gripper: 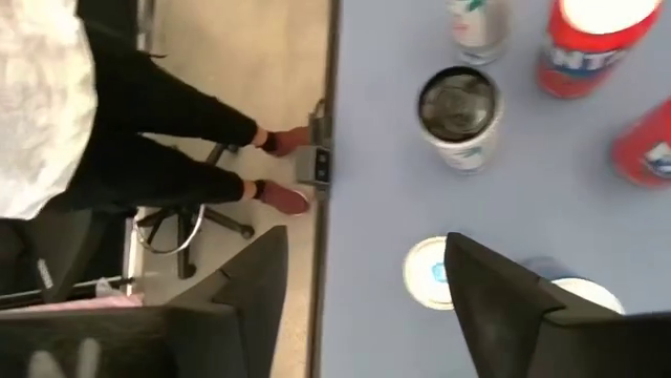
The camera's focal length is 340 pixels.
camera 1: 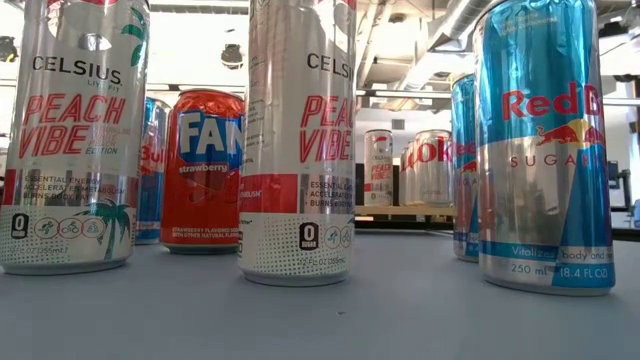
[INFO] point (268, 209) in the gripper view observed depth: 149.5 cm
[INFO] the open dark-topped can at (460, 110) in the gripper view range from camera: 23.3 cm
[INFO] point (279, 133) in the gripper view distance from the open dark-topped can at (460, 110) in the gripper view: 126.7 cm
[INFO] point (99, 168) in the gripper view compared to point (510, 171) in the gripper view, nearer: point (510, 171) in the gripper view
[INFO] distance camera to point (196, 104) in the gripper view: 98.2 cm
